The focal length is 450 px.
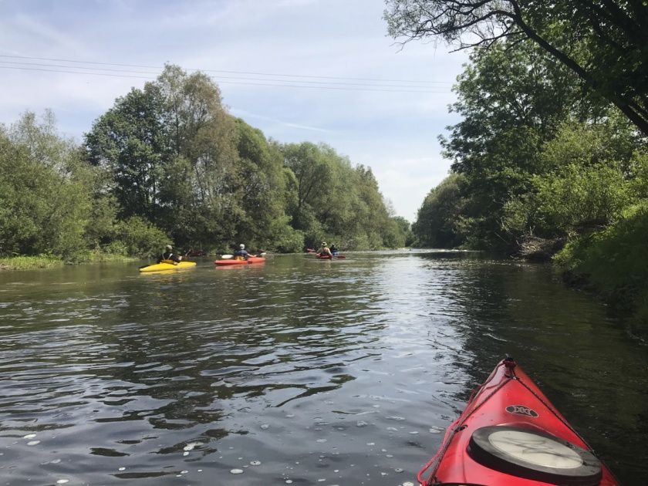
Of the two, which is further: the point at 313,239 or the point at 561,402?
the point at 313,239

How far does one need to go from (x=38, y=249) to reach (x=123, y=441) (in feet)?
108

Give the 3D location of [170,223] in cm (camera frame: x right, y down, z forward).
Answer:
(-1507, -194, 4466)

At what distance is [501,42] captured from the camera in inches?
886

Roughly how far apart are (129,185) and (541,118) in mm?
37258

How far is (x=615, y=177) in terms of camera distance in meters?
18.7

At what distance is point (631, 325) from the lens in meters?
8.30

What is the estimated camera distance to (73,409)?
4875mm

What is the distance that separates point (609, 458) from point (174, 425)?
3877mm

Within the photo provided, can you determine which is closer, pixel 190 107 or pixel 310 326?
pixel 310 326

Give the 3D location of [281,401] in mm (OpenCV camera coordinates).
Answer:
(-480, 1778, 5090)

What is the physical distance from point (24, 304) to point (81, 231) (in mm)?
23442

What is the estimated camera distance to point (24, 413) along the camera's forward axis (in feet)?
15.5

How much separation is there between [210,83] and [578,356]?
4262cm

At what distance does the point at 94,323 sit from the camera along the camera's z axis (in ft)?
31.4

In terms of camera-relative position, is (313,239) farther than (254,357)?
Yes

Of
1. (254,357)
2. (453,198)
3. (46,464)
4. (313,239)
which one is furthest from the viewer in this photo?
(453,198)

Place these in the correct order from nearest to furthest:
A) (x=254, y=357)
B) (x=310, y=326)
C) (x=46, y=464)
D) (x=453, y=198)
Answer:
(x=46, y=464) → (x=254, y=357) → (x=310, y=326) → (x=453, y=198)

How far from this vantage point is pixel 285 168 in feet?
181

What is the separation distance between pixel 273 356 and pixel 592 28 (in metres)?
10.4

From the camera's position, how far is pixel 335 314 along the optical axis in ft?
34.6

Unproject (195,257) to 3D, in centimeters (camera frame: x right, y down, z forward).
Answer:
(-1172, 130, 4141)

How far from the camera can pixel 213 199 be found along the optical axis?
144 feet
